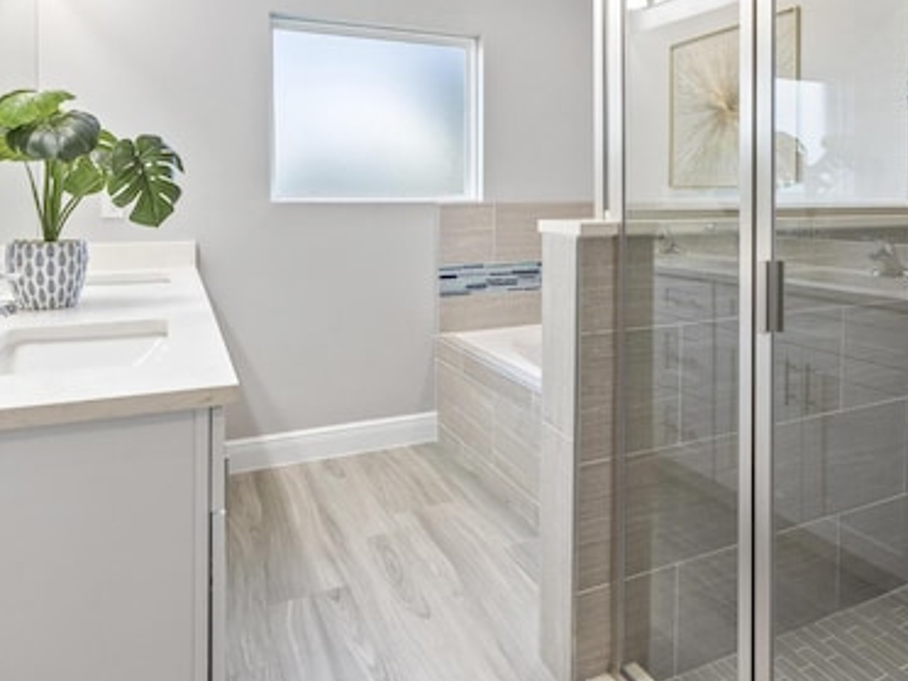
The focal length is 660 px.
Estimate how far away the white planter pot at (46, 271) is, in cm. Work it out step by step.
Endpoints: (4, 271), (88, 271)
True span ~ 20.5 cm
Apparent span = 88 - 4 = 84 px
Distance = focal length * true span / apparent span = 660 * 20.5 / 84 = 161.1 cm
